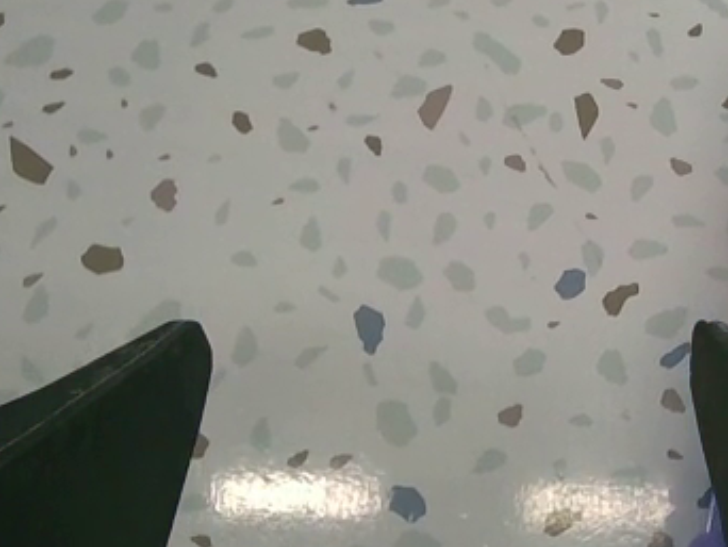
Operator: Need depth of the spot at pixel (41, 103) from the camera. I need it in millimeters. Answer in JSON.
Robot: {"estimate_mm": 425}
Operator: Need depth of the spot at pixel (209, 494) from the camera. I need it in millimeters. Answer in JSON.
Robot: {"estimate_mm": 339}
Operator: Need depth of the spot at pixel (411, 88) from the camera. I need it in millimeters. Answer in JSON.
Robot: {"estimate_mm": 407}
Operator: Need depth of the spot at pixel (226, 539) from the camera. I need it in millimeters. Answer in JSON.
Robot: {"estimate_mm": 332}
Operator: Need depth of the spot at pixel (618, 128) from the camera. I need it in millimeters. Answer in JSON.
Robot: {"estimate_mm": 385}
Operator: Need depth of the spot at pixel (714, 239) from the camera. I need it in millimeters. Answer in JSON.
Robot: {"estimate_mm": 357}
